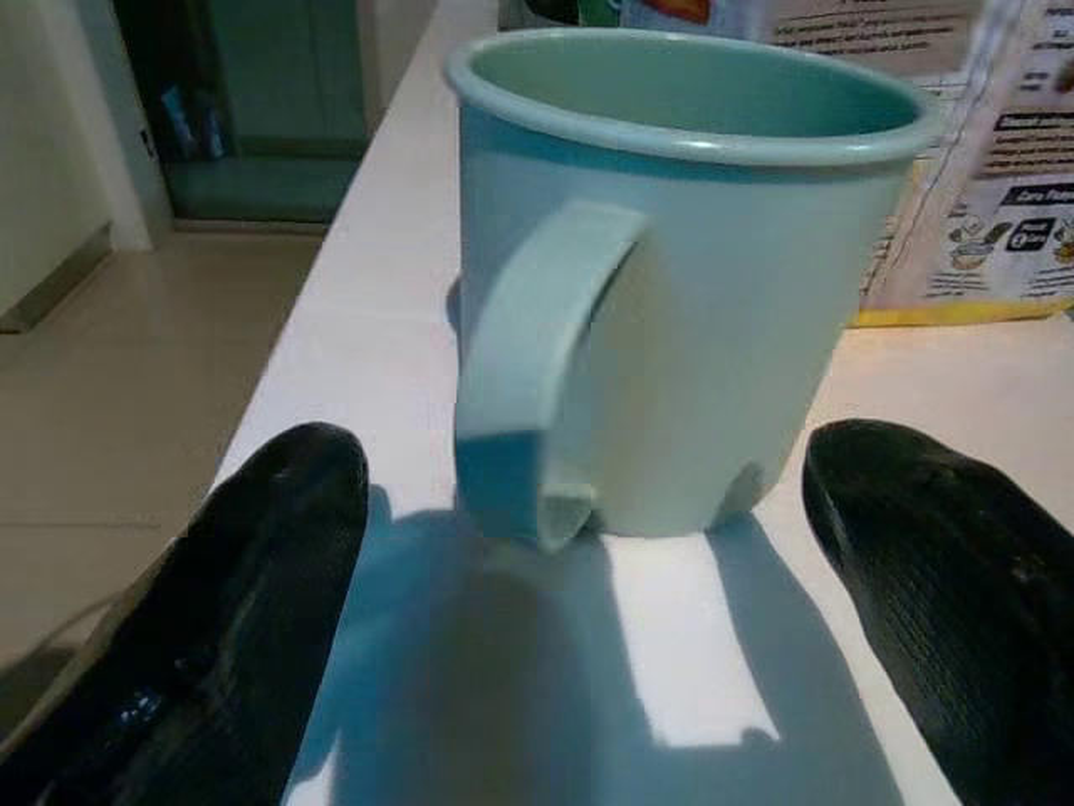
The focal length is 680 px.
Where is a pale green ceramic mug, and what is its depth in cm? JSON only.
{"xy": [672, 269], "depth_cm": 9.7}
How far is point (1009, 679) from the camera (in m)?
0.06
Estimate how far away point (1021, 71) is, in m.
0.16
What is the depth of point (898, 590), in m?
0.08
